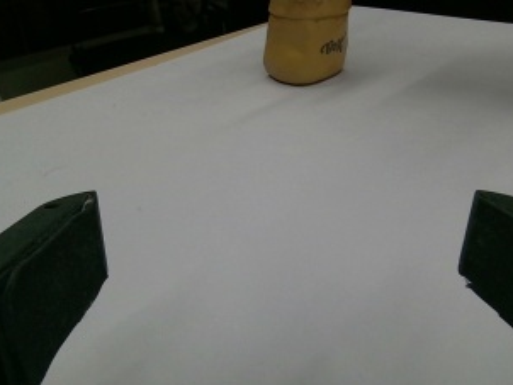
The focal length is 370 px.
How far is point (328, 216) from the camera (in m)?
0.211
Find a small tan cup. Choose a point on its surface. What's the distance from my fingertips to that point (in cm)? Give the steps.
Where the fingertips would meet: pixel (289, 210), depth ≈ 11.2 cm
Small tan cup: pixel (304, 50), depth ≈ 33.9 cm
Ahead = object depth - fingertip depth = 33.9 - 11.2 = 22.7 cm
Right of the fingertips ≈ 3.4 cm
Down from the fingertips ≈ -14.4 cm
Total distance = √(ahead² + right² + down²) = √(22.7² + 3.4² + (-14.4)²) = 27.1 cm
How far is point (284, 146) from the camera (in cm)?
27.4
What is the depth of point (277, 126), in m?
0.300
